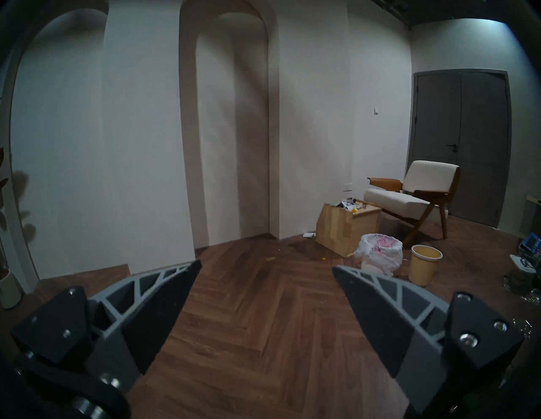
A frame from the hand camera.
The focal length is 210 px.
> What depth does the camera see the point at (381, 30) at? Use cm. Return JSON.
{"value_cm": 239.4}
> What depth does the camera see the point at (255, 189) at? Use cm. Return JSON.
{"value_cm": 196.2}
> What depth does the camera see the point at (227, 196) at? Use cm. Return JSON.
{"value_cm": 184.1}
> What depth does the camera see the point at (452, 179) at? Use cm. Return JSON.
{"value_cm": 180.2}
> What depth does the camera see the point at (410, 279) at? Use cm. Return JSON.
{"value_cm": 132.7}
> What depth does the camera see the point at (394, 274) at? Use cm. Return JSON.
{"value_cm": 139.9}
